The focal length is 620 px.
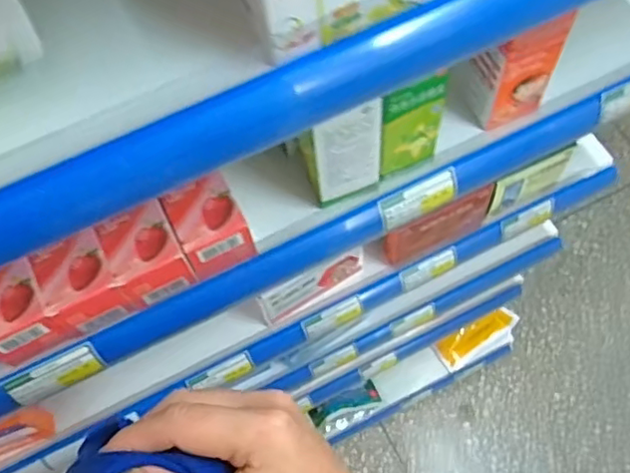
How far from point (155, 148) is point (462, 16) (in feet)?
0.610

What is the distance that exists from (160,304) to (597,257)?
1241 millimetres

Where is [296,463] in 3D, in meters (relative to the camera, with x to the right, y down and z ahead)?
(-0.008, 0.101, 0.272)

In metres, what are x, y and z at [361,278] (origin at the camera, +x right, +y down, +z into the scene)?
(0.052, 0.048, 0.689)

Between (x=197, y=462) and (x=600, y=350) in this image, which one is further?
(x=600, y=350)

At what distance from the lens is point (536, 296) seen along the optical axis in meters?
1.441

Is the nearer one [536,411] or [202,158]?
[202,158]

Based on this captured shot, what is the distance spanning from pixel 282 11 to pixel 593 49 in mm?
401

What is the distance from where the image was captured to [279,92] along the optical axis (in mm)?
341

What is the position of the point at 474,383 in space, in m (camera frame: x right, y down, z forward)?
(0.356, 0.327, 1.358)

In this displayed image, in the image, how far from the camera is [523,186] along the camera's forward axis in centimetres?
67.7

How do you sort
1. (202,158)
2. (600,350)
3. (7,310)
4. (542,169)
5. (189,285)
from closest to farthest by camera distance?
(202,158)
(7,310)
(189,285)
(542,169)
(600,350)

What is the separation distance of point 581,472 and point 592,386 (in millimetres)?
185

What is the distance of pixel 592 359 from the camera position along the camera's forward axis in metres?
1.361

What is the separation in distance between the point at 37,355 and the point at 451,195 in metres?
0.358

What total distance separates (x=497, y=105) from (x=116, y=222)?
0.314 m

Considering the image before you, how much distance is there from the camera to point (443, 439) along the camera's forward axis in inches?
52.37

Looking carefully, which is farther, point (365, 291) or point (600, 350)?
point (600, 350)

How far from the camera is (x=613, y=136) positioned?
5.149 ft

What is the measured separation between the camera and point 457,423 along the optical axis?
4.395 feet

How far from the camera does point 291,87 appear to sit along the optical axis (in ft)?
1.122

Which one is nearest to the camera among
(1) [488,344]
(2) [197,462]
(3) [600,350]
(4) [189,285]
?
(2) [197,462]

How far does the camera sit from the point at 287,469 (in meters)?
0.269
